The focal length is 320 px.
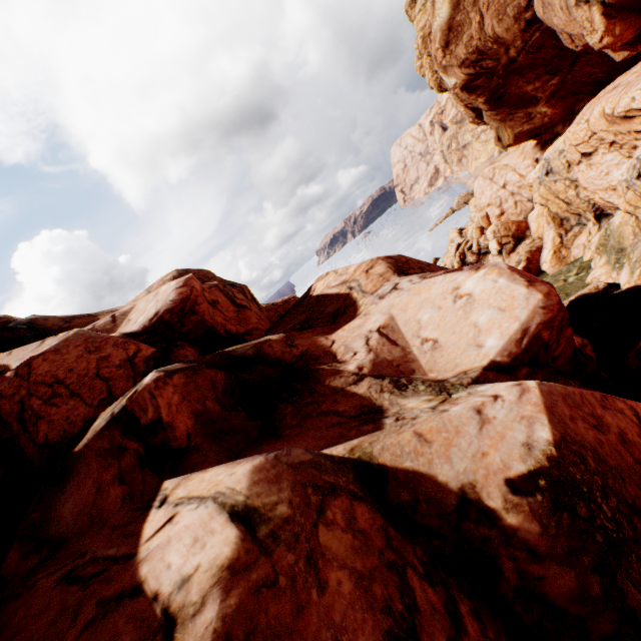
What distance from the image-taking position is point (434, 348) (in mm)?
11266

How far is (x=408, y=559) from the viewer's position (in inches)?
207

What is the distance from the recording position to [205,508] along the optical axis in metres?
5.58

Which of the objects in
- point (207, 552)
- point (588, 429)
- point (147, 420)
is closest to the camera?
point (207, 552)

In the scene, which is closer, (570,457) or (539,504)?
(539,504)

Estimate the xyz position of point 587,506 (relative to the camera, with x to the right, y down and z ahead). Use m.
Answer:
(4.37, 3.04, 5.24)

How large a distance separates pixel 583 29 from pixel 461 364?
14478mm

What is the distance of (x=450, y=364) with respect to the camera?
10.5 metres

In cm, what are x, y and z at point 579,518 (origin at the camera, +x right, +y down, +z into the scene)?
(421, 321, 521)

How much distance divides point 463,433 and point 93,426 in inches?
385

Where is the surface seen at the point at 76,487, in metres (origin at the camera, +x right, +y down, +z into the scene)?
(-6.01, 4.11, 7.90)

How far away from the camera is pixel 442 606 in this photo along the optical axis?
4.81 metres

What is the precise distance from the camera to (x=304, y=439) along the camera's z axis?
28.6 ft

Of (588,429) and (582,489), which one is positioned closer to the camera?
(582,489)

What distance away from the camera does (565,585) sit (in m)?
5.08

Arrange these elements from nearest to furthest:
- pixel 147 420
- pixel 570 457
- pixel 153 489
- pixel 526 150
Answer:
pixel 570 457
pixel 153 489
pixel 147 420
pixel 526 150

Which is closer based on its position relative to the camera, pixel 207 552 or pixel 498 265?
pixel 207 552

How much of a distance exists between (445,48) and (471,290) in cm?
2233

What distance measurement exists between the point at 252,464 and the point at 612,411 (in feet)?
25.4

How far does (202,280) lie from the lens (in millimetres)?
23453

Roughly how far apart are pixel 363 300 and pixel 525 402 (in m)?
9.93

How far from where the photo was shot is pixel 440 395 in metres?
8.71

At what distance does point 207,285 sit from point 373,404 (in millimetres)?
16368
